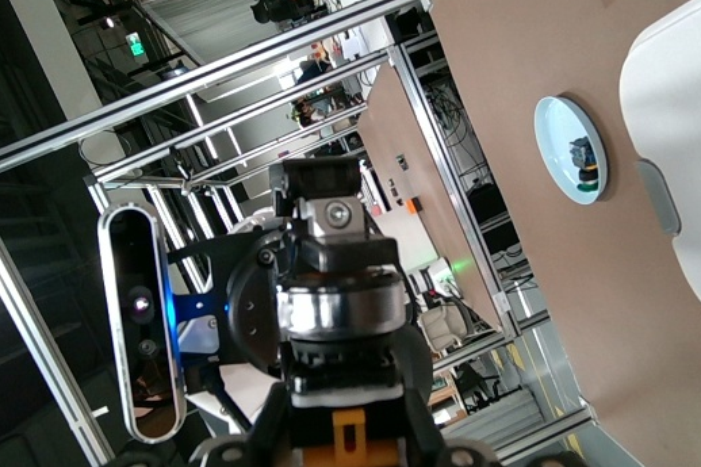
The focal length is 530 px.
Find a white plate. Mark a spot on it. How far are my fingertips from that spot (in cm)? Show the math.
Where the fingertips would meet: pixel (353, 416), depth ~ 16.4 cm
White plate: pixel (563, 122), depth ~ 79.6 cm
Ahead = object depth - fingertip depth = 79.6 - 16.4 = 63.2 cm
Right of the fingertips ~ 27.9 cm
Down from the fingertips ~ -21.7 cm
Total distance = sqrt(ahead**2 + right**2 + down**2) = sqrt(63.2**2 + 27.9**2 + (-21.7)**2) = 72.4 cm
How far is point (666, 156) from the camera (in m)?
0.365
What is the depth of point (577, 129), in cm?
77.2
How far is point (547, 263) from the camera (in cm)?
120.4
